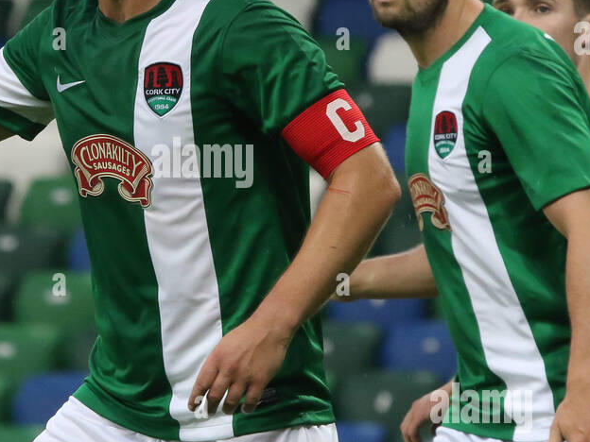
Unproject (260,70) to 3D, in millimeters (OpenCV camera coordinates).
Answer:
(-64, -281, 6300)

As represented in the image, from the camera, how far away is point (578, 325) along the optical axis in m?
5.92

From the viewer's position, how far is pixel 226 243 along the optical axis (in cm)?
646

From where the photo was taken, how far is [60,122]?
681cm

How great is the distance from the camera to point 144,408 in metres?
6.59

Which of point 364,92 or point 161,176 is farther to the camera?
point 364,92

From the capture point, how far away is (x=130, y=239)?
259 inches

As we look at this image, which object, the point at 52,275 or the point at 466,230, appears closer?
the point at 466,230

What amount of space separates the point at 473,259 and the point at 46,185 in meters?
10.4

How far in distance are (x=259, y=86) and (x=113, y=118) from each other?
1.23ft

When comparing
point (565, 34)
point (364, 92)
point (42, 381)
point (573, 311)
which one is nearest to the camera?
point (573, 311)

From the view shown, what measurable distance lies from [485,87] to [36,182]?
10646 mm

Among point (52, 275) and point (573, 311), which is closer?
point (573, 311)

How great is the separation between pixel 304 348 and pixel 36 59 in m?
0.88

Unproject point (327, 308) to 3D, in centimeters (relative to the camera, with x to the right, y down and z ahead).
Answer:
(15, 41, 1569)

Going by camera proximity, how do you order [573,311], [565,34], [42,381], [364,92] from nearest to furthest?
[573,311], [565,34], [42,381], [364,92]

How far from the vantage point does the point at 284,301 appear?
5912mm

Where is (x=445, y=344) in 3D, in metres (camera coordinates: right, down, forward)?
(0.63, 0.52, 14.27)

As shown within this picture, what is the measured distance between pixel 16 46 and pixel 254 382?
4.62ft

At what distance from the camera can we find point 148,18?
661cm

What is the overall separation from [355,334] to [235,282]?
8.02 meters

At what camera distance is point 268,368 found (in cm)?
586

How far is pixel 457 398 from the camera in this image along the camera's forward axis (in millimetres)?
6896
